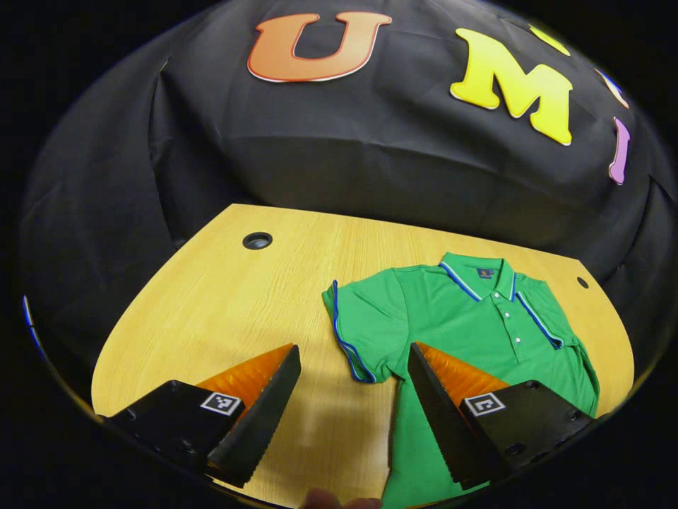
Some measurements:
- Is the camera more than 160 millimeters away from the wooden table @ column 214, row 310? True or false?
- False
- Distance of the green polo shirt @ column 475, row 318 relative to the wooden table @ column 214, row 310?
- About 16.6 centimeters
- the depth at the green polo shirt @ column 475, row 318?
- About 12.1 centimeters
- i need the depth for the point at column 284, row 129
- About 17.8 centimeters
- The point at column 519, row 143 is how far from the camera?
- About 14.8 centimeters
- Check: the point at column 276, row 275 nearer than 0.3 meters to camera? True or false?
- True
